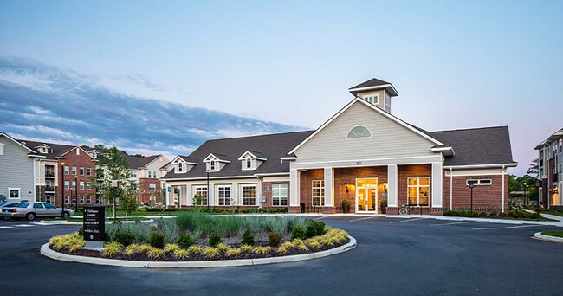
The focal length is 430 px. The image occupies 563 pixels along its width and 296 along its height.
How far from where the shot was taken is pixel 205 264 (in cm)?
1144

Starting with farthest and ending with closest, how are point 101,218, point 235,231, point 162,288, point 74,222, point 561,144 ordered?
point 561,144
point 74,222
point 235,231
point 101,218
point 162,288

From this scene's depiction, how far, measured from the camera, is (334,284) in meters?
9.15

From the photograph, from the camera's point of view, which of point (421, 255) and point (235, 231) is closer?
point (421, 255)

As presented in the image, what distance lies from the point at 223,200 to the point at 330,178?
13.5 metres

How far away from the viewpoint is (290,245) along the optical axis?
1320 cm

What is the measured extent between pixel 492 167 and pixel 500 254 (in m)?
20.0

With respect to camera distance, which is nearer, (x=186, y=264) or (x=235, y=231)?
(x=186, y=264)

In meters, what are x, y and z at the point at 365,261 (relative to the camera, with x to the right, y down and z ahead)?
(2.33, 3.17, 11.94)

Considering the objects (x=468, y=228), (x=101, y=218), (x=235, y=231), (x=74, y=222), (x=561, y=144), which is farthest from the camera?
(x=561, y=144)

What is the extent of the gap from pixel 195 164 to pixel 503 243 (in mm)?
37002

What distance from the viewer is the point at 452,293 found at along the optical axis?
828cm

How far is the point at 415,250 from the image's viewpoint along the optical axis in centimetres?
1409

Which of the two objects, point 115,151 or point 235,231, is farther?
point 115,151

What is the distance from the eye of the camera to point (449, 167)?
32469mm

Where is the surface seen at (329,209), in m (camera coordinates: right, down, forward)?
(4.03, 5.12, 35.97)

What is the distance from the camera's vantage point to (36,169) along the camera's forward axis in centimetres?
5622

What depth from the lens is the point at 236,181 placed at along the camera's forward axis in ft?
142

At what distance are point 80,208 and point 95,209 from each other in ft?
165

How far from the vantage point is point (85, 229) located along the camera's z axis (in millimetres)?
13102

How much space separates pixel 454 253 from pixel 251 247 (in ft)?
21.1

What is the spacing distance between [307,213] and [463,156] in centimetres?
1343

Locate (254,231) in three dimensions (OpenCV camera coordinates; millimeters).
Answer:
(-988, 3027, 15539)
